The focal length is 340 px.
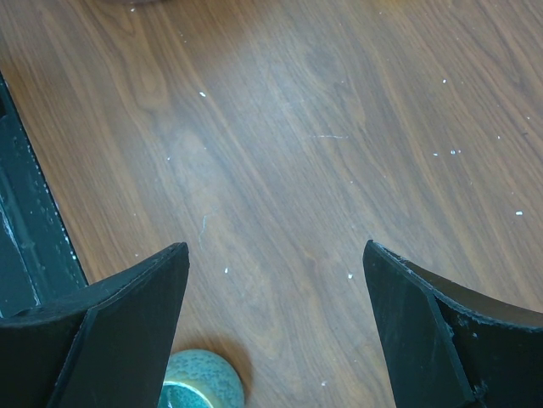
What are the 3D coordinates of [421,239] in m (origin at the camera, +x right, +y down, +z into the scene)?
(0.157, 0.033, 0.366)

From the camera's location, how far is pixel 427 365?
8.6 centimetres

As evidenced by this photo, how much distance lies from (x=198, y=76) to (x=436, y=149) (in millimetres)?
293

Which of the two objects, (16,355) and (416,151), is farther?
(416,151)

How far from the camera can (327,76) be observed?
391 millimetres

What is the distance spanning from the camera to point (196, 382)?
301 mm

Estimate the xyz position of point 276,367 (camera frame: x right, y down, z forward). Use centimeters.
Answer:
(-0.2, 17.7, 37.2)

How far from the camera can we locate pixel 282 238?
1.253ft

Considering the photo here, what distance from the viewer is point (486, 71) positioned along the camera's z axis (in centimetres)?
37.3

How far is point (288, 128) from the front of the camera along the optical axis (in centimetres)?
39.1

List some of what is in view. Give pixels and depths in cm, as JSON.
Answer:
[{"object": "teal mug", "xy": [199, 382], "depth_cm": 30.3}]

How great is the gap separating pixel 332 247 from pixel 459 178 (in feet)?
0.525

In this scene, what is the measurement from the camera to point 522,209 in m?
0.358

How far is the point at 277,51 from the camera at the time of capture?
1.312 feet

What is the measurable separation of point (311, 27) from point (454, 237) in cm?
29.4

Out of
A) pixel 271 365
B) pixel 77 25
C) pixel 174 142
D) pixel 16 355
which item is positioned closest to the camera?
pixel 16 355

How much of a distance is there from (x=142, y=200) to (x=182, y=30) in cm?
21.8

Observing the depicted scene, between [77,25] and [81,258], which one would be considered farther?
[77,25]
